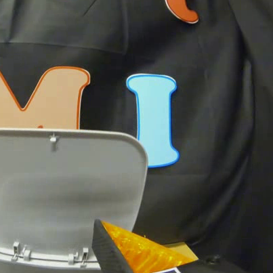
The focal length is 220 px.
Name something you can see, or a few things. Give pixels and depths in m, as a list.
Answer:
- lid [56,188]: 0.194 m

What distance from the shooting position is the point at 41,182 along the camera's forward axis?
18.9 centimetres

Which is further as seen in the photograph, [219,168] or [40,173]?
[219,168]

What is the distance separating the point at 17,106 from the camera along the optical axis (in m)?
0.443

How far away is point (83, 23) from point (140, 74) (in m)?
0.226

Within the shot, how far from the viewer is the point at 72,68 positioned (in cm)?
49.4

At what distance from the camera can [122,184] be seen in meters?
0.204

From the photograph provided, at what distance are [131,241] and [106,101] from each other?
0.483m

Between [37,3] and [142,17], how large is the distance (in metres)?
0.320

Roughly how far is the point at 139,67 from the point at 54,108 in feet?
0.922

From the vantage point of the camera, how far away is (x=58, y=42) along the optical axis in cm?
47.0

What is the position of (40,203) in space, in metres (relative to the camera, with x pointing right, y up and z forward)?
(-0.093, -0.081, 0.195)

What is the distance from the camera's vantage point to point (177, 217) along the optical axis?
27.39 inches

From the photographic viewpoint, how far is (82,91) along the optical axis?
0.520 m

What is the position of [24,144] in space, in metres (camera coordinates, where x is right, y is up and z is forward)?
(-0.101, -0.009, 0.174)

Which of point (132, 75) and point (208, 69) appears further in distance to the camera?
point (208, 69)

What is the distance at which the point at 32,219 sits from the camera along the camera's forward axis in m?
0.198
